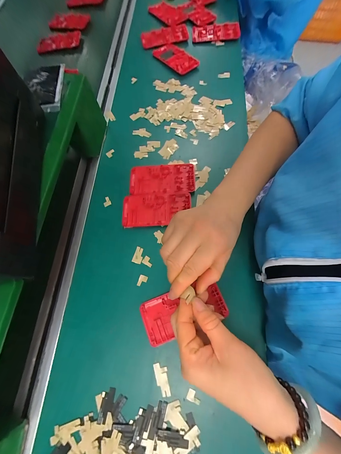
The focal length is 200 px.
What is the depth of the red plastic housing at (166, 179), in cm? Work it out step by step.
Edges: (129, 182), (195, 177)
Real size ~ 12.4 cm
Size in pixels = sqrt((195 - 129)**2 + (182 - 177)**2) = 66 px
Depth = focal length * real size / size in pixels = 200 * 12.4 / 66 = 37.6 cm
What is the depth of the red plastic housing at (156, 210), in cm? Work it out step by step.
Edges: (122, 210), (190, 207)
Real size ~ 12.2 cm
Size in pixels = sqrt((190 - 122)**2 + (210 - 207)**2) = 68 px
Depth = focal length * real size / size in pixels = 200 * 12.2 / 68 = 35.9 cm
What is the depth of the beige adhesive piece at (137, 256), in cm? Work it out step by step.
Edges: (141, 247), (135, 263)
Real size ~ 2.9 cm
Size in pixels = sqrt((141 - 135)**2 + (263 - 247)**2) = 17 px
Depth = focal length * real size / size in pixels = 200 * 2.9 / 17 = 34.1 cm
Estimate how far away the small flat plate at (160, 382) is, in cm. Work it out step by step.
Edges: (159, 363), (165, 397)
Real size ~ 4.9 cm
Size in pixels = sqrt((165 - 159)**2 + (397 - 363)**2) = 35 px
Depth = focal length * real size / size in pixels = 200 * 4.9 / 35 = 28.0 cm
